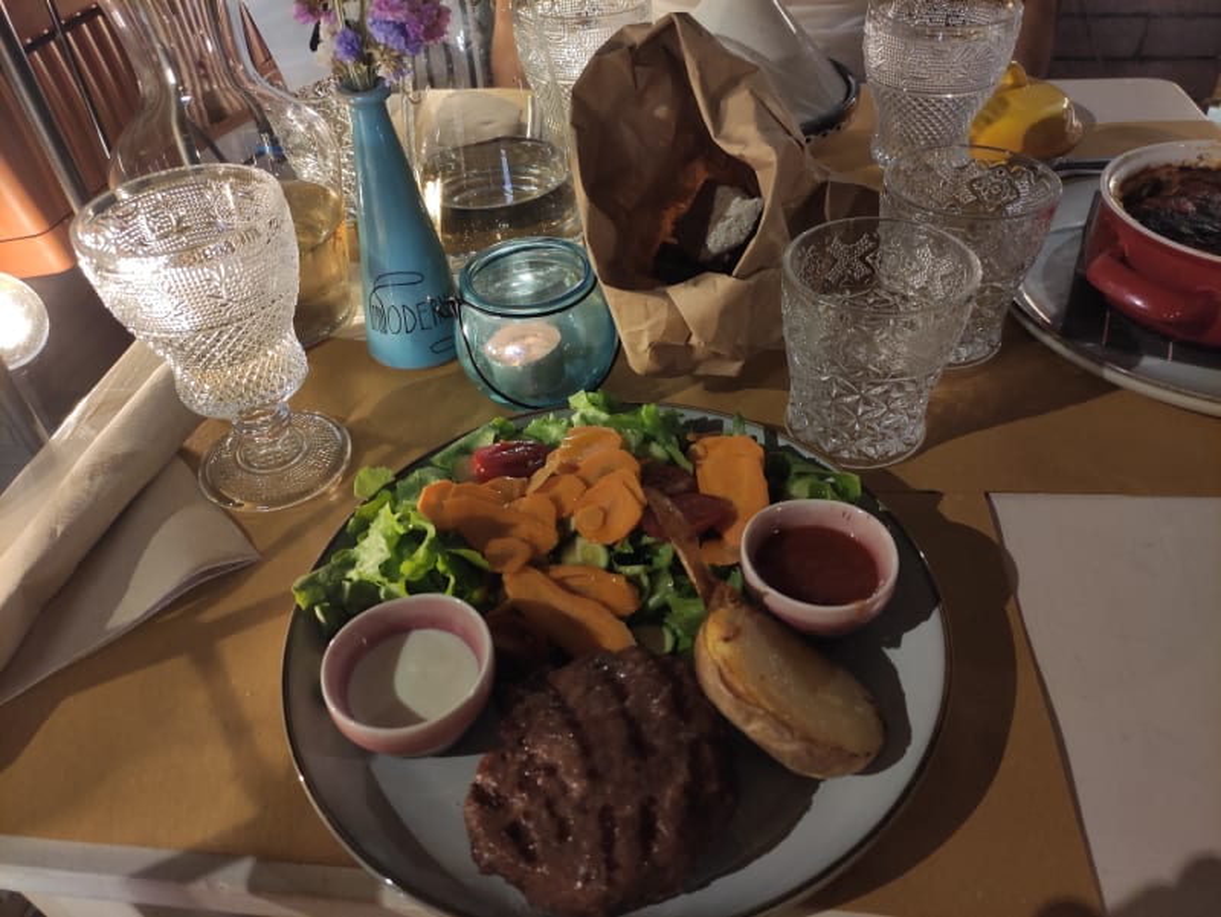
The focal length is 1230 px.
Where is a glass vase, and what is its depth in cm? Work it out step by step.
Pixel: (396, 244)
Endpoints: (368, 92), (420, 366)
Size in the image = √((420 − 368)² + (366 − 92)²) = 279 px
Physical size ≈ 14.9 cm
Distance = focal length × physical size / size in the image = 1230 × 14.9 / 279 = 65.7 cm
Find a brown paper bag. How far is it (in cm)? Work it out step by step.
Pixel: (657, 170)
Endpoints: (663, 17), (708, 374)
Size in the image = √((708 − 663)² + (374 − 17)²) = 360 px
Physical size ≈ 18.4 cm
Distance = focal length × physical size / size in the image = 1230 × 18.4 / 360 = 62.9 cm
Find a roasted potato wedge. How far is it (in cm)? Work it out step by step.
Pixel: (785, 691)
Endpoints: (705, 620), (867, 763)
Size in the image = √((867 − 705)² + (763 − 620)²) = 216 px
Physical size ≈ 8.3 cm
Distance = focal length × physical size / size in the image = 1230 × 8.3 / 216 = 47.3 cm
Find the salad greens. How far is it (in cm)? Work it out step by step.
Pixel: (463, 571)
Endpoints: (293, 585), (852, 475)
Size in the image = √((852 − 293)² + (585 − 475)²) = 570 px
Physical size ≈ 24.8 cm
Distance = focal length × physical size / size in the image = 1230 × 24.8 / 570 = 53.5 cm
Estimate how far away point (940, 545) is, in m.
0.567
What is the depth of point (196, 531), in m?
0.590
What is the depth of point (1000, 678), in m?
0.511
